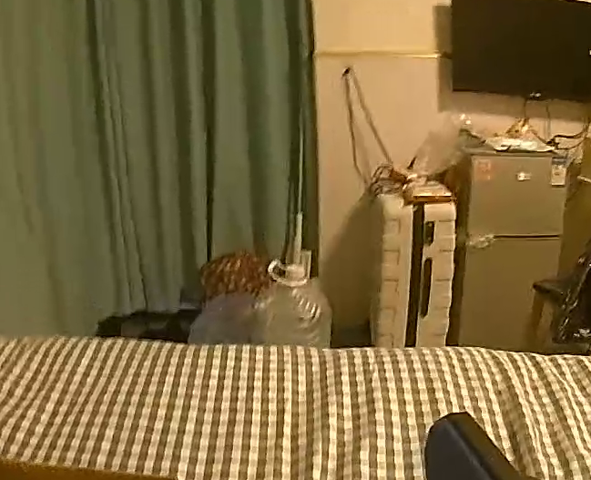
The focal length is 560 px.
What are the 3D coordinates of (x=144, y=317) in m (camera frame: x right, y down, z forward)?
(-0.687, 0.357, 2.491)

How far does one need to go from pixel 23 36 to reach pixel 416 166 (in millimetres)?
1549

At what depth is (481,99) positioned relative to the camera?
219.2cm

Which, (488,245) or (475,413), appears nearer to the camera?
(475,413)

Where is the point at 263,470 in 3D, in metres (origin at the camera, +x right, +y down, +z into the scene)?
(-0.027, 0.236, 0.544)

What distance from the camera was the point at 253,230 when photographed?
2.498m

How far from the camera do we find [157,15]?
2214 millimetres

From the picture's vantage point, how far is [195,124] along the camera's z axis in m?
2.329

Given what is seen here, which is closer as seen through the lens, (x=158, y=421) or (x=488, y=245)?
(x=158, y=421)

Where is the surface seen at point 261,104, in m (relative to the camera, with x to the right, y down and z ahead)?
(-0.133, -0.571, 2.322)

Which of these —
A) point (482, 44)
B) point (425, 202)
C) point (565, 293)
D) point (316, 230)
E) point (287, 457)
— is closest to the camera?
point (287, 457)

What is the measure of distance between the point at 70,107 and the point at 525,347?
198.8 cm

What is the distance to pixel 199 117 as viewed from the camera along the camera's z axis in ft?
7.638

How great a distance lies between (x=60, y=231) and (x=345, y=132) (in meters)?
1.193

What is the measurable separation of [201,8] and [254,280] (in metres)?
1.187

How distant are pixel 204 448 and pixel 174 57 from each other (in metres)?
2.028

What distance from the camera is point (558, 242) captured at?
6.394 feet

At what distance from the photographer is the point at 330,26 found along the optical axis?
219.0cm

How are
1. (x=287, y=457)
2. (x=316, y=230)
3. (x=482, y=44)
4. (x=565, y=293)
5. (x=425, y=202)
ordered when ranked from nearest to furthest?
1. (x=287, y=457)
2. (x=565, y=293)
3. (x=425, y=202)
4. (x=482, y=44)
5. (x=316, y=230)

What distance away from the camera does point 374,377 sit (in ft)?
2.194

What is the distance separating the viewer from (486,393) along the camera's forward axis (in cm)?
64.0

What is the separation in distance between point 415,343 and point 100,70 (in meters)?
1.685

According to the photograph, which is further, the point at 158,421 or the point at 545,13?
the point at 545,13
